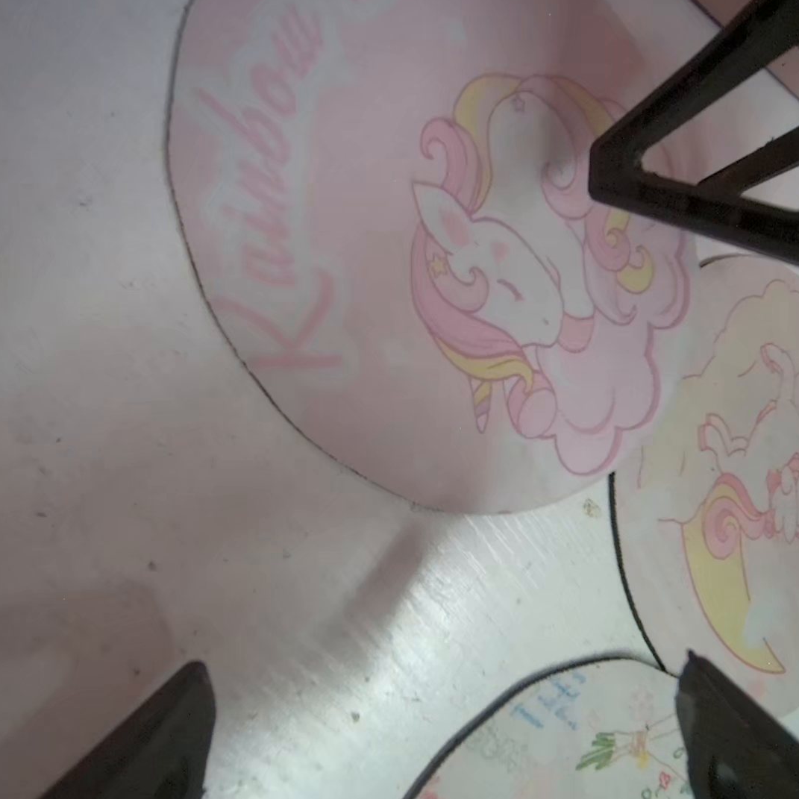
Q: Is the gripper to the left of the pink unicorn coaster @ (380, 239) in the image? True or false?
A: False.
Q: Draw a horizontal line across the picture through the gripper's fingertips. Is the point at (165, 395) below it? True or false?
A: False.
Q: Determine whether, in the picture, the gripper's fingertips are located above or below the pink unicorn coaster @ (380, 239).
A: Below.
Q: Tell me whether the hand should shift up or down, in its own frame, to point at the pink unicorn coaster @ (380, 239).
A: up
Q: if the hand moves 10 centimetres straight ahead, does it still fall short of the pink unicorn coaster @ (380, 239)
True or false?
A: False.
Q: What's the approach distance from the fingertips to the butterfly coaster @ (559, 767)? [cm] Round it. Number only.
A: 3
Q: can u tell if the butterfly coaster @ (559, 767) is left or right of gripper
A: right
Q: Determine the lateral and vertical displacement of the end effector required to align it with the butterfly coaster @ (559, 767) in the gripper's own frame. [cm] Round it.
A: right: 4, then down: 7
